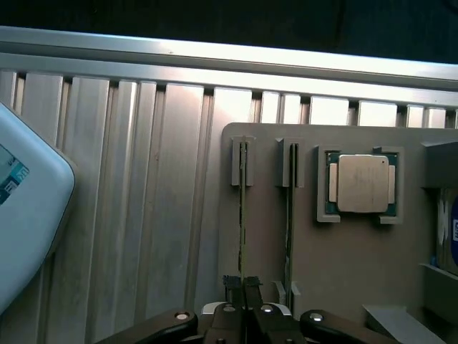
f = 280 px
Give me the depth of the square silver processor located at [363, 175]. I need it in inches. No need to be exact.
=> About 8 inches.
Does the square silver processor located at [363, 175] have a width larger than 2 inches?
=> No.
